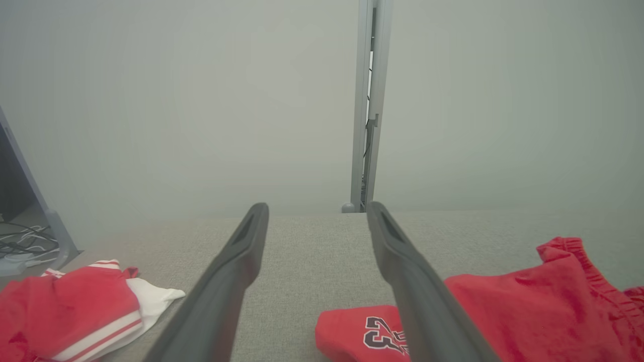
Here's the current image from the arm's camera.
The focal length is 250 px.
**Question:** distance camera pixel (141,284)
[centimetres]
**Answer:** Around 27.8cm.

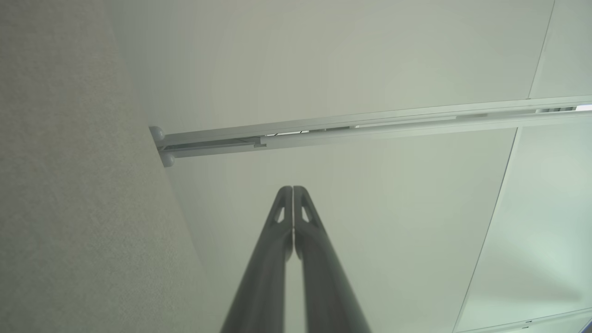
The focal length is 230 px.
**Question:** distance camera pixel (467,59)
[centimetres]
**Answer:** Around 54.8cm.

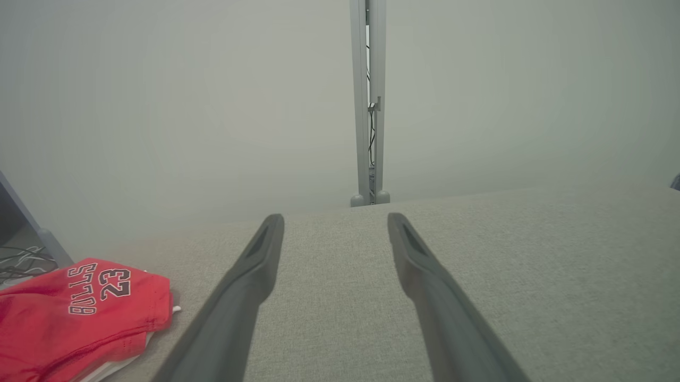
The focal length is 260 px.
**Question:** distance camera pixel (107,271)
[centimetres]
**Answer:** Around 27.1cm.

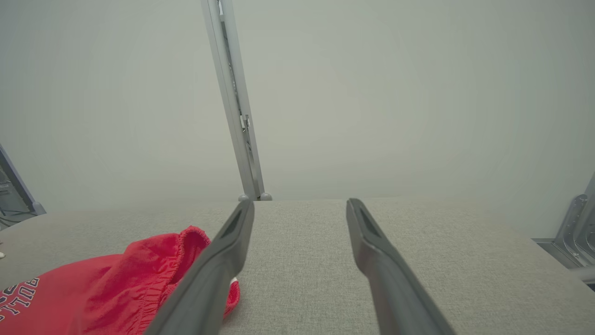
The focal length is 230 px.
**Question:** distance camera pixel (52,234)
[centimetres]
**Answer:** Around 41.8cm.

